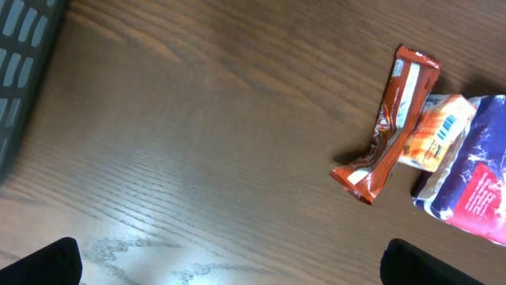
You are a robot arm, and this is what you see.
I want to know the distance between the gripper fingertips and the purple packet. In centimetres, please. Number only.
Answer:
31.1
